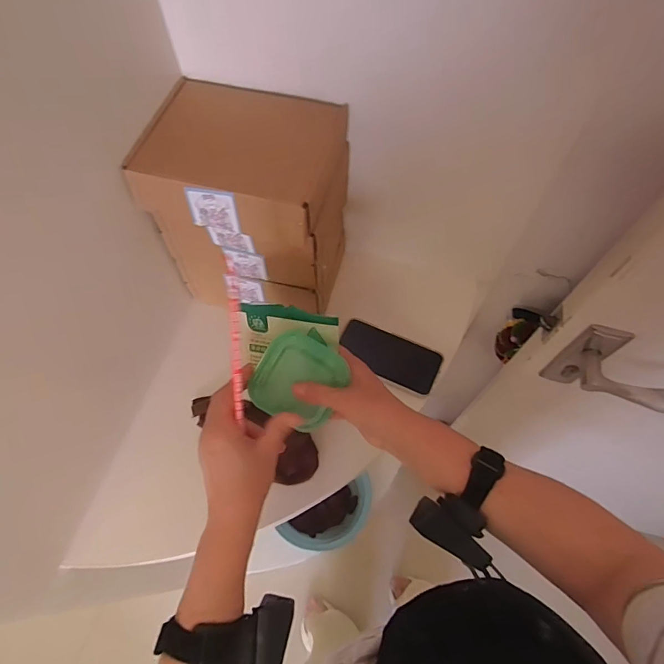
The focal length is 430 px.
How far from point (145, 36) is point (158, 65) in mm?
29

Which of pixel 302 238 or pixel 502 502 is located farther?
pixel 302 238

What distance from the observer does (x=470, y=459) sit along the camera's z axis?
1.291ft

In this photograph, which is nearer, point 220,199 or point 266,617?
point 266,617

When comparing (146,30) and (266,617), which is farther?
(146,30)

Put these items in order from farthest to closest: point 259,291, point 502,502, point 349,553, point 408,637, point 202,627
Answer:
point 349,553, point 408,637, point 259,291, point 502,502, point 202,627

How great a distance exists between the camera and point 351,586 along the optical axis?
1313mm

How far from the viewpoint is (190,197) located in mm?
444

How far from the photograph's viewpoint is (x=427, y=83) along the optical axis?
0.583m

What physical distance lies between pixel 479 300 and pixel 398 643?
549 mm

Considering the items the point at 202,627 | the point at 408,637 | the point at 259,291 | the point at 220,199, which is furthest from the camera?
the point at 408,637

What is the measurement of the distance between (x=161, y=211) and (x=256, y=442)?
301 millimetres

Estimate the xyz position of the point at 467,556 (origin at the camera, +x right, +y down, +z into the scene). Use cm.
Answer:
(11.9, 19.7, 37.9)

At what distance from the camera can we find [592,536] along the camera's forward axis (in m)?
0.351

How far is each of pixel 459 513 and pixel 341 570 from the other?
1.102m

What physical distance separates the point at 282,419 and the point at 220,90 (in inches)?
14.62

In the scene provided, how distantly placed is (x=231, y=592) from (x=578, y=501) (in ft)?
1.000

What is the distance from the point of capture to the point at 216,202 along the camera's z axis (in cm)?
44.2

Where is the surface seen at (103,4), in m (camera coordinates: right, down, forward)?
(-0.231, -0.331, 0.438)

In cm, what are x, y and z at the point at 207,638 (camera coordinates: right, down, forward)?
(-9.8, 24.0, 33.8)

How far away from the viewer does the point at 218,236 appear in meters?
0.508

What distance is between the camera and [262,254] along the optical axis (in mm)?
511

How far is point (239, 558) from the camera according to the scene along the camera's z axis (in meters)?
0.368
